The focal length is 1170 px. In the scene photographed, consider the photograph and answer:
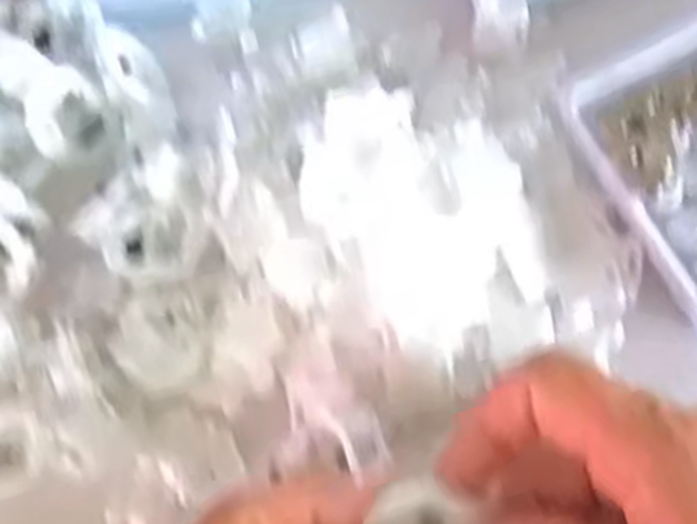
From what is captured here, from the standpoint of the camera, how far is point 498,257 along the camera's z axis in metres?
0.36

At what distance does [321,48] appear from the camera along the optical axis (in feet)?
1.43

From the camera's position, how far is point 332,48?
43.7 cm

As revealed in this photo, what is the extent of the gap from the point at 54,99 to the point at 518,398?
231mm

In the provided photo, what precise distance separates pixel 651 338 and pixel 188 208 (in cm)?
15.7

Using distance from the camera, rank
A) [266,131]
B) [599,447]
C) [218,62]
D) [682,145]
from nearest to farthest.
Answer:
[599,447] → [682,145] → [266,131] → [218,62]

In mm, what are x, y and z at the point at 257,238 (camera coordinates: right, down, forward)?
(-28, -7, 378)

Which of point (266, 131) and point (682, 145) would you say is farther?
point (266, 131)

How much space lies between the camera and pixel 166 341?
379 mm

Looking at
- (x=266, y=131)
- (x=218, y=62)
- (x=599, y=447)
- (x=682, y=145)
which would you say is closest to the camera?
(x=599, y=447)

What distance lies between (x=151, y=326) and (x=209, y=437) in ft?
0.13

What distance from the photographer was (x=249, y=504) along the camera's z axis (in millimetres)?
293

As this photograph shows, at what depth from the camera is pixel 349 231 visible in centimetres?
36.5

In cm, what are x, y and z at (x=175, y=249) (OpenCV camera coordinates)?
(-5.5, -0.4, 39.7)

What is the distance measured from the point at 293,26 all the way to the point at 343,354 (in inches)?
5.49

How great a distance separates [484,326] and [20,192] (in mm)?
169

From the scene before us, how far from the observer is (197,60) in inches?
17.90

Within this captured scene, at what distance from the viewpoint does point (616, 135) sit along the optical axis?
14.11 inches

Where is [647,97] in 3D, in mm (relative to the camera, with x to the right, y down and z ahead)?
(94, -52, 363)

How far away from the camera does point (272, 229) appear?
1.237 ft

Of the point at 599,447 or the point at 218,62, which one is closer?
the point at 599,447

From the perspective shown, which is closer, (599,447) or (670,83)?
(599,447)

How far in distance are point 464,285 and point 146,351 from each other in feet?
0.33
